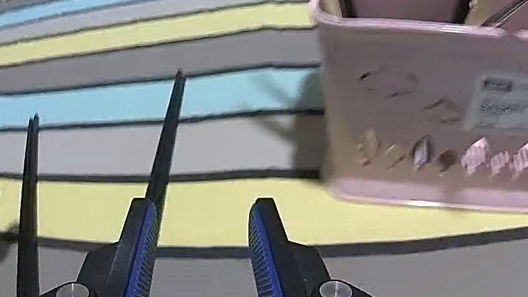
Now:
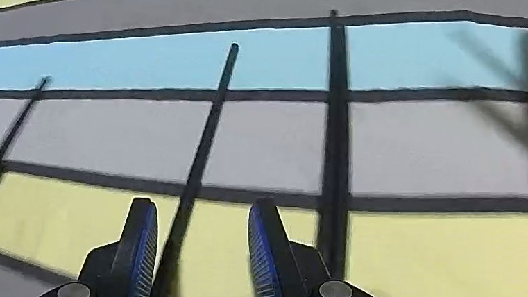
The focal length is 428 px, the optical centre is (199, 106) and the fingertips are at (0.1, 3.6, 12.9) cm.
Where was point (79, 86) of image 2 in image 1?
[41, 122]
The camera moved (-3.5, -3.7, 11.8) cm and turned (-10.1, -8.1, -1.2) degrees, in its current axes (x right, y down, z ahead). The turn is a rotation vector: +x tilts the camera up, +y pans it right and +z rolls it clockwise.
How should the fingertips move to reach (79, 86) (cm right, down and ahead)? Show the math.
In image 1: (41, 122)
Lens distortion: too large to triangulate
Depth ≈ 24.4 cm
Right of the camera ≈ -7.1 cm
Down from the camera ≈ -1.2 cm
Offset = (right, down, depth) - fingertips = (-7.1, -1.2, 24.4) - (0.1, 3.6, 12.9) = (-7.2, -4.8, 11.5) cm
Would closing now pinch that exact spot? no
